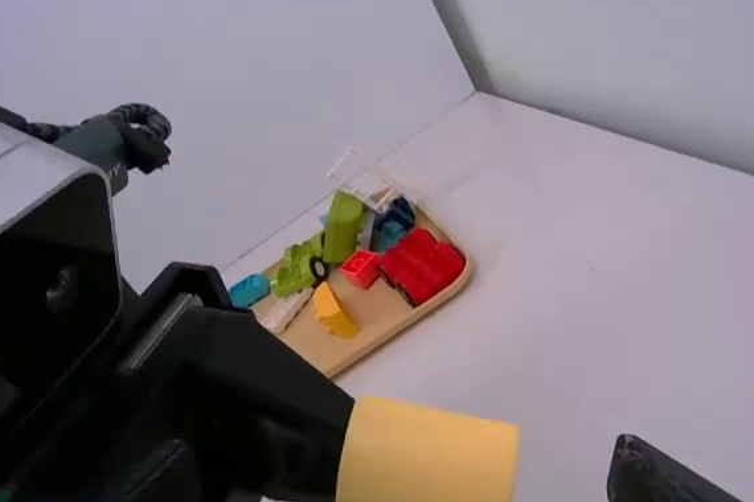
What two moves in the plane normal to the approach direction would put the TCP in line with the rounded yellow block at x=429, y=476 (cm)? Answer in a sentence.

Correction is 0.5 cm right and 0.2 cm down.

